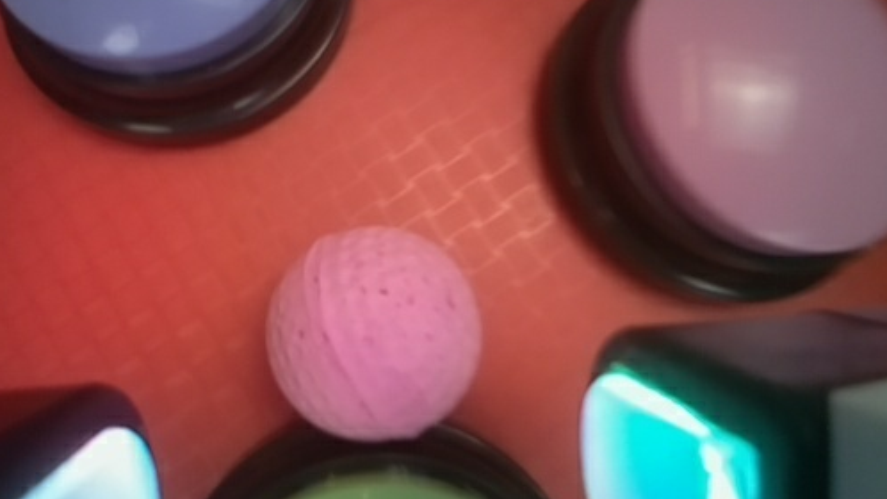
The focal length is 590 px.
Hauling the pink button at x=777, y=95 over to the pink ball, which side of the pink button at x=777, y=95 is the trailing side, right or left? -> Right
Suppose the pink button at x=777, y=95 and the pink ball trade spots. Would the pink button at x=777, y=95 then be the one farther left in the image? -> Yes
